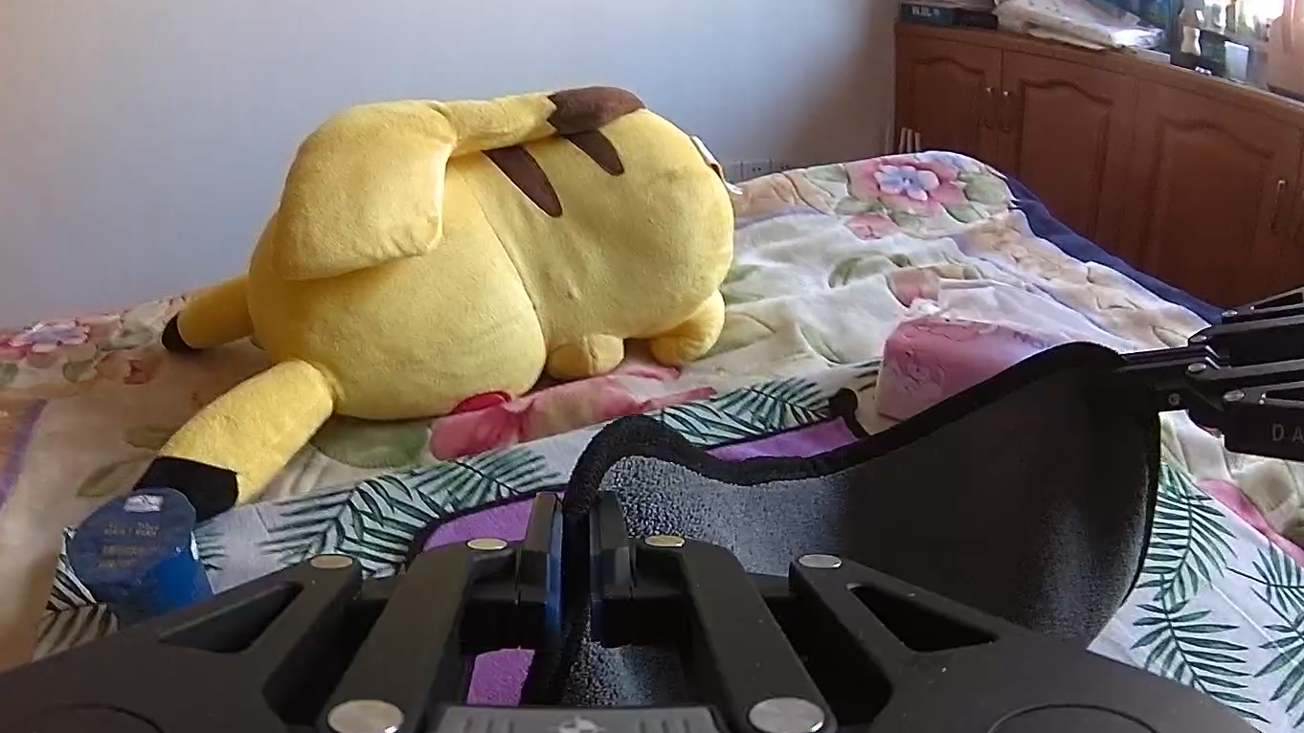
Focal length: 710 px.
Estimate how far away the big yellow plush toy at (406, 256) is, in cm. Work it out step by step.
True span ≈ 22.5 cm
Endpoints: (358, 107), (454, 405)
Span in pixels = sqrt((454 - 358)^2 + (405 - 107)^2) = 313 px
Depth = focal length * true span / span in pixels = 710 * 22.5 / 313 = 51.0 cm
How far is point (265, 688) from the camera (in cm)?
6.2
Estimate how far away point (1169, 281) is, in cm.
105.2
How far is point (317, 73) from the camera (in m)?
1.322
